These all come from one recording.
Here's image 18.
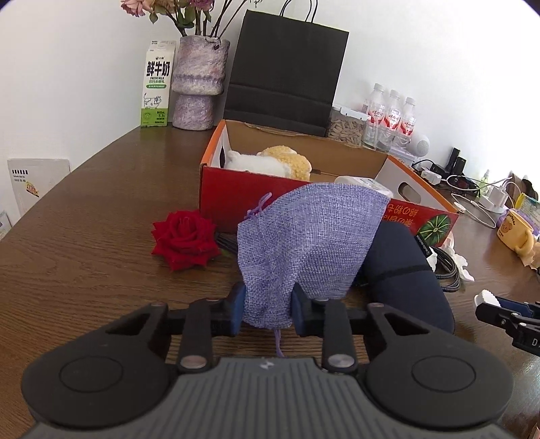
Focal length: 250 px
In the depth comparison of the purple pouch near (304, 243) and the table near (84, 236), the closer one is the purple pouch.
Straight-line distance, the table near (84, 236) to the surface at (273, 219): 8 inches.
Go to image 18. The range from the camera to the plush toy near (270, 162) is 12 inches.
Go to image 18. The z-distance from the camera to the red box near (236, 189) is 9 inches.
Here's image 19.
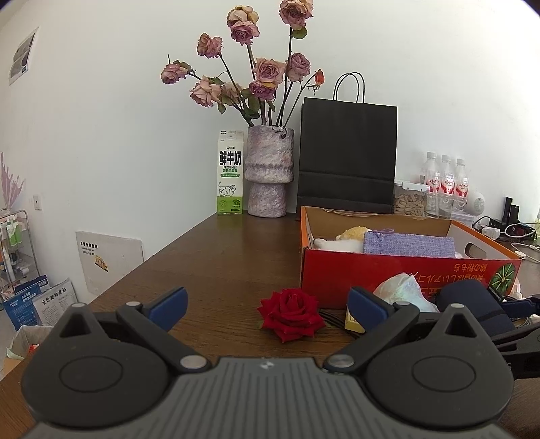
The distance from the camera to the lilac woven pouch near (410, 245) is 12 inches.
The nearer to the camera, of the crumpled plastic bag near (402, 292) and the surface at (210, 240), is the crumpled plastic bag near (402, 292).
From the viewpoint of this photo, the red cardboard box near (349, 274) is 10 inches away.
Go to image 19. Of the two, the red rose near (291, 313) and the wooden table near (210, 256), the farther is the wooden table.
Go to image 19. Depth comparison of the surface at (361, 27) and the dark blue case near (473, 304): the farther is the surface at (361, 27).
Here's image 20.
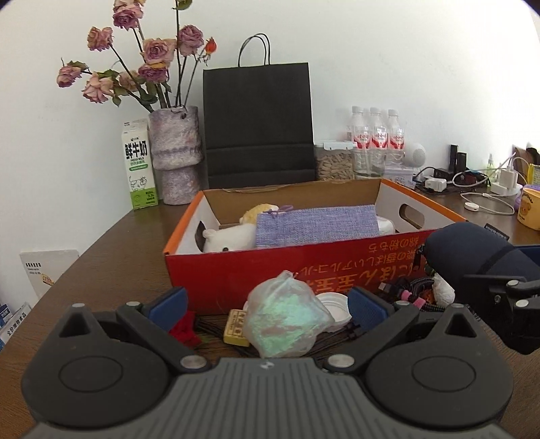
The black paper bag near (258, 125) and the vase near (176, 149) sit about 8 inches from each other.
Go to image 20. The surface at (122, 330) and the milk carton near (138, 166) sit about 24 inches from each other.
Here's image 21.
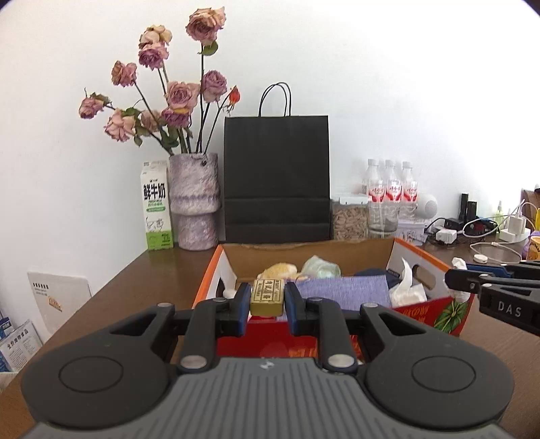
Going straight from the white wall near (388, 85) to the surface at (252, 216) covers 24 inches.
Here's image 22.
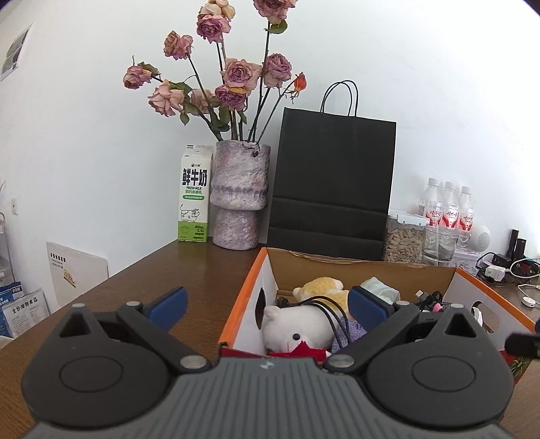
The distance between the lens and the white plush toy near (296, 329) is 9 inches.
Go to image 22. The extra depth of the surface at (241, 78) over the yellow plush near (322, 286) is 5 inches.
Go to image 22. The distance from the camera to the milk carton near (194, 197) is 23 inches.
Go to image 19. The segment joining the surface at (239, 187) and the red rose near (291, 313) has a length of 21 inches.
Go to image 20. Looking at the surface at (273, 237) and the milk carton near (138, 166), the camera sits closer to the surface at (273, 237).
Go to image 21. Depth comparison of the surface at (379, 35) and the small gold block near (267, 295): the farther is the surface at (379, 35).
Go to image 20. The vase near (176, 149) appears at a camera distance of 22 inches.
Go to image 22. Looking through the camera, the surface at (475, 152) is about 21 inches away.
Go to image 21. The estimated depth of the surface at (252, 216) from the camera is 24 inches.
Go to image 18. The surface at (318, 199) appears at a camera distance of 6 inches.
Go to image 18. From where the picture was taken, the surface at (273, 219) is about 6 inches away.
